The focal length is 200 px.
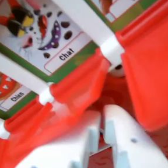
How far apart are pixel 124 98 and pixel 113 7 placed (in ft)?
0.113

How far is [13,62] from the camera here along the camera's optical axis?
0.227ft

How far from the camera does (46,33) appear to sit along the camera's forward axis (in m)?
0.066

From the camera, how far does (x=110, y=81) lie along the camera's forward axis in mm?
73

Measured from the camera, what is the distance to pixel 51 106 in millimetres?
73

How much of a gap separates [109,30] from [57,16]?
1.6cm

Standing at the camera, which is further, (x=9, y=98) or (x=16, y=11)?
(x=9, y=98)

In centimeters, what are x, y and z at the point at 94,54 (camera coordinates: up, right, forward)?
(1.0, 0.3, 6.7)

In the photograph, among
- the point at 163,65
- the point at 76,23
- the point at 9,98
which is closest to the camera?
the point at 163,65

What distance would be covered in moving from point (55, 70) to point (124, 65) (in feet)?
0.101

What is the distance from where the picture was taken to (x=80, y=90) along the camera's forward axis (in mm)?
64

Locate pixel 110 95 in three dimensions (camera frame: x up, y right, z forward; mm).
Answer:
(-4, 10, 78)

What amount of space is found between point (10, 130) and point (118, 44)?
2.34 inches

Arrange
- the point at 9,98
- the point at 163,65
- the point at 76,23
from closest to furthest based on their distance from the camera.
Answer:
the point at 163,65
the point at 76,23
the point at 9,98

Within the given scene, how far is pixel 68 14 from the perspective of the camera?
0.187ft

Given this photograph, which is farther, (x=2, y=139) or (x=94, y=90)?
(x=2, y=139)

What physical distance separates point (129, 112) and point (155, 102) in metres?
0.048

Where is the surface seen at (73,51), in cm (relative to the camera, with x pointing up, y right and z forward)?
(1.2, -0.4, 7.1)

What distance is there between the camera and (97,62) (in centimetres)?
6.6

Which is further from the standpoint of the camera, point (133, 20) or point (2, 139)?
point (2, 139)

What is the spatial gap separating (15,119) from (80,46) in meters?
0.043

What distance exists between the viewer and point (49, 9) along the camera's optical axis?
61mm

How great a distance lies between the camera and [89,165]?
11.8cm
